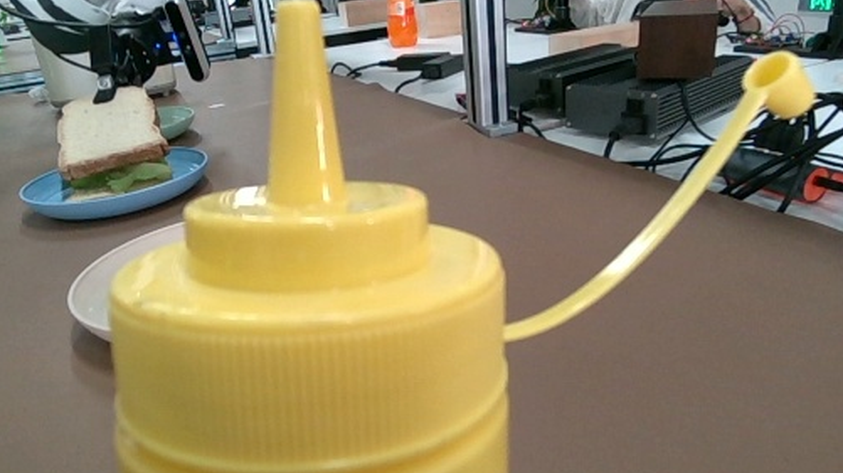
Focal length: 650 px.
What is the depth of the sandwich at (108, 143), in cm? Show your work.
Actual size: about 10.8 cm
Edges: (58, 157), (158, 131)
Apparent size = sqrt((158 - 58)^2 + (157 - 131)^2) = 103 px
Depth = focal length * actual size / apparent size = 650 * 10.8 / 103 = 68.2 cm
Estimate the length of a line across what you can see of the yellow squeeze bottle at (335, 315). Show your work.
Actual size: about 5.1 cm
Edges: (111, 319), (502, 313)
Apparent size = sqrt((502 - 111)^2 + (319 - 313)^2) = 391 px
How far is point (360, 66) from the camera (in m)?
1.422
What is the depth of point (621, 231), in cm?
49.8
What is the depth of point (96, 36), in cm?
76.6
